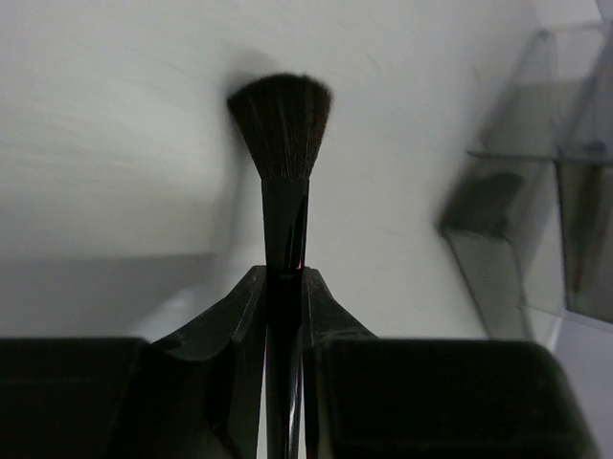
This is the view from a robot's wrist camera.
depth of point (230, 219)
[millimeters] Somewhere near 157 millimeters.
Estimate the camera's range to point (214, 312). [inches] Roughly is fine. About 4 inches.
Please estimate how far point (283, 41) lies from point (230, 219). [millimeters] It's about 77 millimeters.
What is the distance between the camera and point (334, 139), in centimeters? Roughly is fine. Its depth is about 19 centimeters.
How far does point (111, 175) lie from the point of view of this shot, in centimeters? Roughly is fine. The camera is 12 centimeters from point (111, 175).
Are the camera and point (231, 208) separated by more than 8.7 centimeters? Yep
